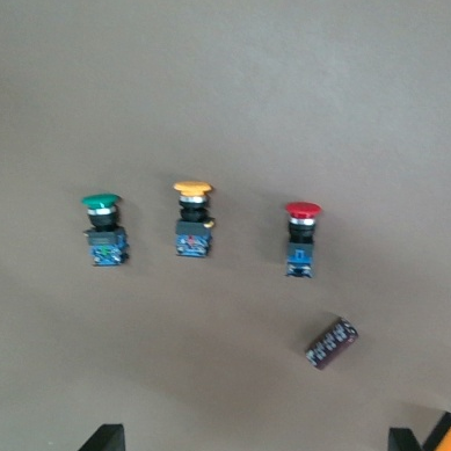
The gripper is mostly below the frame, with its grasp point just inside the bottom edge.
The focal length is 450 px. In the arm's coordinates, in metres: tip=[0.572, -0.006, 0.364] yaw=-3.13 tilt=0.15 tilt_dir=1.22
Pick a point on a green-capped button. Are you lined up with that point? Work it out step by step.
Green-capped button: pixel (103, 227)
Going straight down, the gripper lands at: (293, 251)
Gap right in the image ≈ -0.213 m
Gap up in the image ≈ 0.025 m
Image right, in the arm's axes = (cos(yaw), sin(yaw)) = (cos(-3.13), sin(-3.13)) = (-1.000, -0.012)
Image up, in the arm's axes = (-sin(yaw), cos(yaw)) = (0.012, -1.000)
Move = gap right × image right + gap up × image up = -0.213 × (-1.000, -0.012) + 0.025 × (0.012, -1.000) = (0.213, -0.022) m
New position = tip + move = (0.572, -0.006) + (0.213, -0.022) = (0.785, -0.028) m
Distance to move = √(0.213² + (-0.022)²) = 0.214 m
Lined up (within 0.02 m)? 0.214 ≥ 0.02, so no
